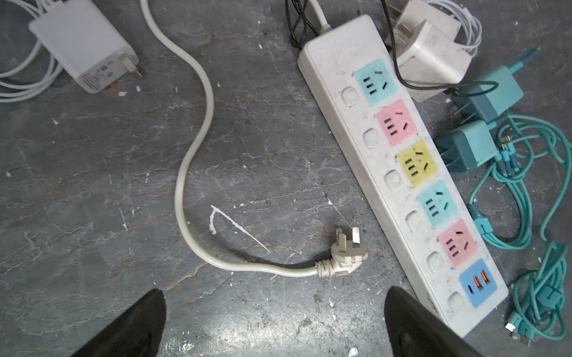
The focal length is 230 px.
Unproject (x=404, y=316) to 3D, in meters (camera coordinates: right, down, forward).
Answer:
(0.041, 0.045, 0.081)

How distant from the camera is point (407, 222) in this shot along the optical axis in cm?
22.0

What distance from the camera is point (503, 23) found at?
29.9 centimetres

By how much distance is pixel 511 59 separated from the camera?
29.9cm

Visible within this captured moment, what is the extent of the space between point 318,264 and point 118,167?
0.665 feet

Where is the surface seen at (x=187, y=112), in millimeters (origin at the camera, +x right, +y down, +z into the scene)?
(-94, -59, 211)

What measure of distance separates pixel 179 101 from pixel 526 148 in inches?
16.18

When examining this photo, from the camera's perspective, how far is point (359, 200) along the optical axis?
245 mm

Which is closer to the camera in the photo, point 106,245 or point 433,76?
point 106,245

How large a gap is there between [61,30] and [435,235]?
0.36 meters

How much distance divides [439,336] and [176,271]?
0.20 metres

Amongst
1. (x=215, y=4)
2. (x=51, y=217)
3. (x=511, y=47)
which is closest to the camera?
(x=51, y=217)

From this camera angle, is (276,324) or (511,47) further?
(511,47)

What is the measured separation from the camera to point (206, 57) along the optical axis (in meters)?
0.22

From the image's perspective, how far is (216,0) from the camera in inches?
8.74

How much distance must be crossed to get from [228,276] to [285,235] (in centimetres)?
6.4

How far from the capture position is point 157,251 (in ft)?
0.66

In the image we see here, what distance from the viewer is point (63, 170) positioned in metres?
0.19

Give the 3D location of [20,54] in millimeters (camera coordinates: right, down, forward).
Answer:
(-230, -100, 183)

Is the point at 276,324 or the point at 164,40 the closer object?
the point at 164,40

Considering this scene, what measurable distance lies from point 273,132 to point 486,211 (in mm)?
265

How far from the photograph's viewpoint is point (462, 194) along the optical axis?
0.27 metres

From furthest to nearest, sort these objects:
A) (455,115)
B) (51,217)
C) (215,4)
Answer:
(455,115), (215,4), (51,217)
